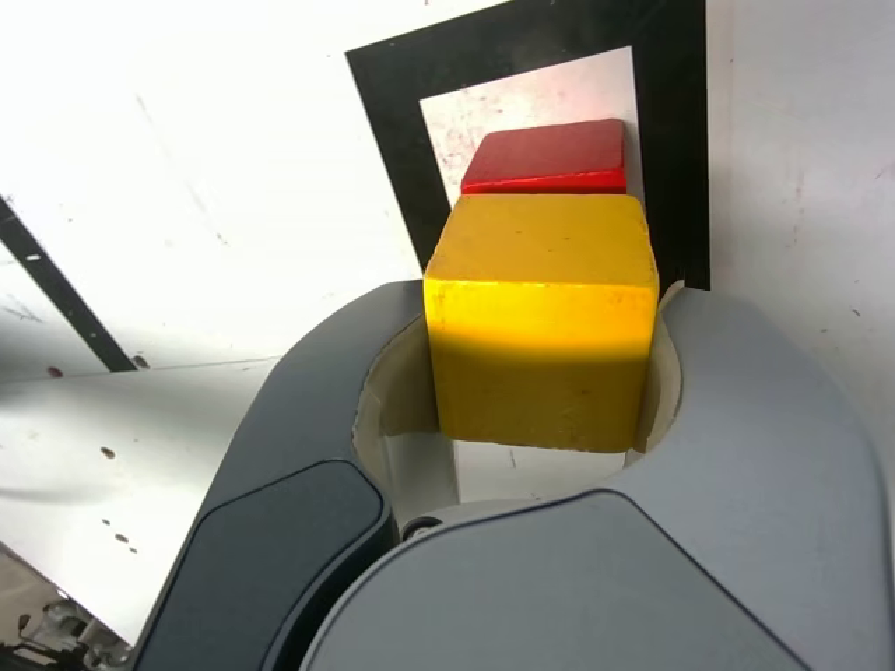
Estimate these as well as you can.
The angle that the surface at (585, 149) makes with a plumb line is 1°.
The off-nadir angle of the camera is 40°.
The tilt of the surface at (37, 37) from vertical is 90°.
